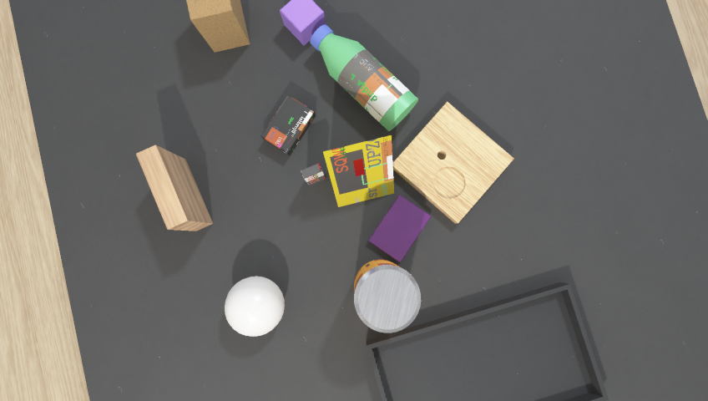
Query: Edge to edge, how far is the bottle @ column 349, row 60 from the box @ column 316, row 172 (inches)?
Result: approximately 3.6in
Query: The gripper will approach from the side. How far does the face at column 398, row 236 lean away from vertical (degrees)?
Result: approximately 90°
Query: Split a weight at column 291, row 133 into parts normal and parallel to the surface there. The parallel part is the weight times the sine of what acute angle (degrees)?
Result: approximately 0°
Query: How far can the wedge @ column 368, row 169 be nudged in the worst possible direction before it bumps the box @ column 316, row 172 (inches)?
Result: approximately 0.3in
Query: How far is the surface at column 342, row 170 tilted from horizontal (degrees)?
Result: approximately 64°
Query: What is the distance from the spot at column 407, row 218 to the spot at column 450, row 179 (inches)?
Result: approximately 2.9in
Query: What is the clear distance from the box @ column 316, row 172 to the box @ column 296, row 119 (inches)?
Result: approximately 1.4in
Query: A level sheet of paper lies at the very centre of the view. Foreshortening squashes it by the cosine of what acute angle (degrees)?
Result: approximately 5°
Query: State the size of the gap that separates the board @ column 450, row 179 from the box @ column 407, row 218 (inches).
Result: approximately 0.6in
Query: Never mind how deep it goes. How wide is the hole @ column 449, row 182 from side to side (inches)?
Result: approximately 1.6in
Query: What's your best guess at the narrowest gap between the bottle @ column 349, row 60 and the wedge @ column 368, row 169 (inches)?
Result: approximately 1.0in
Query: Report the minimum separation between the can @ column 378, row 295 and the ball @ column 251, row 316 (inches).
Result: approximately 3.3in
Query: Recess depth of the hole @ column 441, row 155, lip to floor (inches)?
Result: approximately 0.6in
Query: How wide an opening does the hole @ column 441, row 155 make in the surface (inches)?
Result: approximately 0.4in
